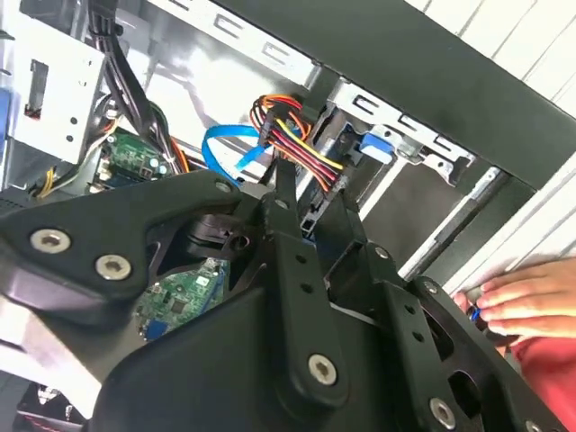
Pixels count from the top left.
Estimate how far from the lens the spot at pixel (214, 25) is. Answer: 0.148 m
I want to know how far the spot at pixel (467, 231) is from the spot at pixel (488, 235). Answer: 0.013 m
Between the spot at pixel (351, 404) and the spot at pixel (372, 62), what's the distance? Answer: 0.134 m
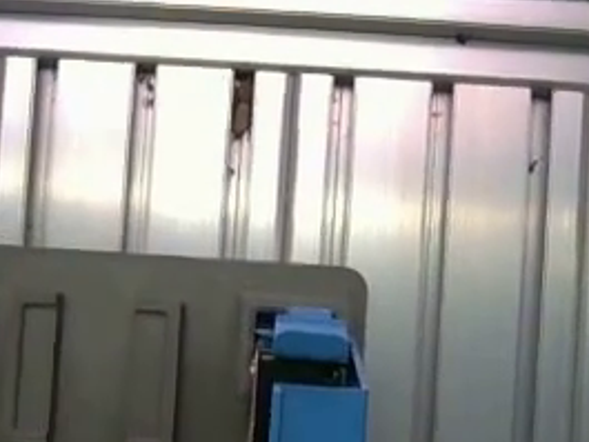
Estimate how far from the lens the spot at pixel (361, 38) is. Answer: 0.366 m
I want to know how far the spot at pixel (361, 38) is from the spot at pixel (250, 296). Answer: 0.123 m
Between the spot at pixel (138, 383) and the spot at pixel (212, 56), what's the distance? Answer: 0.134 m
